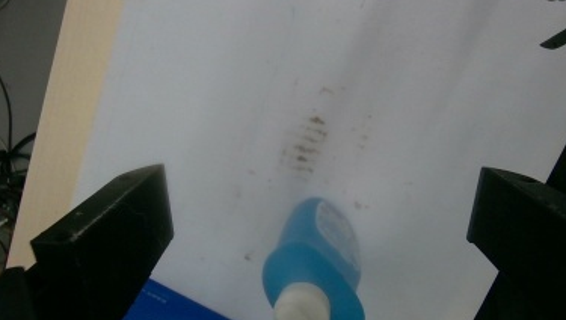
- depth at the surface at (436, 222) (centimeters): 35
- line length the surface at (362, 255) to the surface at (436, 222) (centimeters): 9
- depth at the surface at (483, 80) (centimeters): 32
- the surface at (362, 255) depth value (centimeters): 36
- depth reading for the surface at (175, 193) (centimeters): 40
